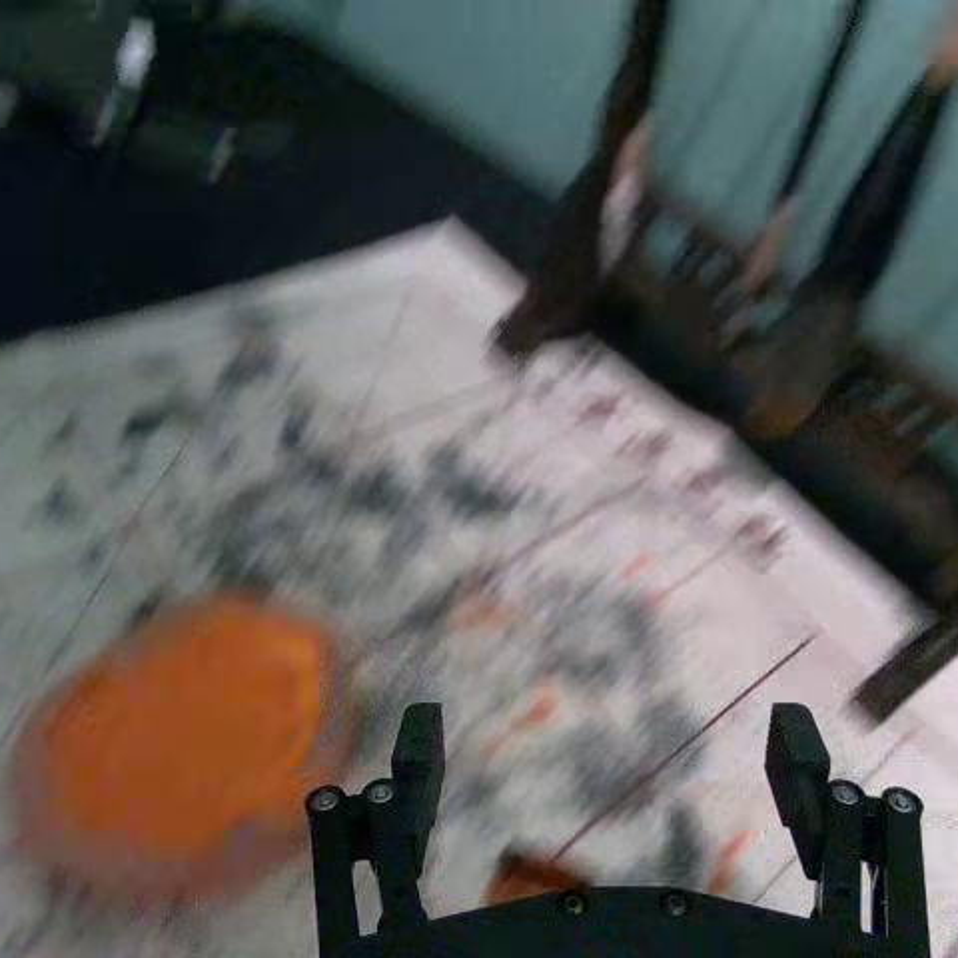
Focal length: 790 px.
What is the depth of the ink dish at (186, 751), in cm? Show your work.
Physical size ≈ 9.1 cm
Edges: (107, 649), (273, 869)
Size in the image = sqrt((273 - 107)^2 + (869 - 649)^2) = 276 px
Depth = focal length * physical size / size in the image = 790 * 9.1 / 276 = 26.0 cm
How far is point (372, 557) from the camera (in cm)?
32.2
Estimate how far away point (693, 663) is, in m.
0.31
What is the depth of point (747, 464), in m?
0.39
